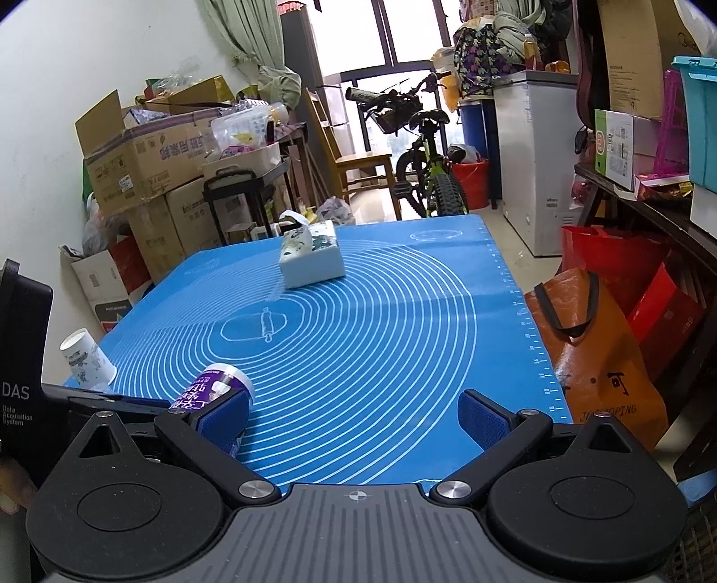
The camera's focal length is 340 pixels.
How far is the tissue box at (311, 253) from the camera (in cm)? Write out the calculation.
Real size ≈ 8.4 cm
Endpoints: (279, 262), (338, 247)
Apparent size = √((338 - 279)² + (262 - 247)²) = 61 px
Distance from the camera = focal length · real size / apparent size = 340 · 8.4 / 61 = 46.8 cm
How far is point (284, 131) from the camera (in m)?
1.378
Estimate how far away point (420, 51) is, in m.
2.173
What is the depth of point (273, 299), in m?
0.462
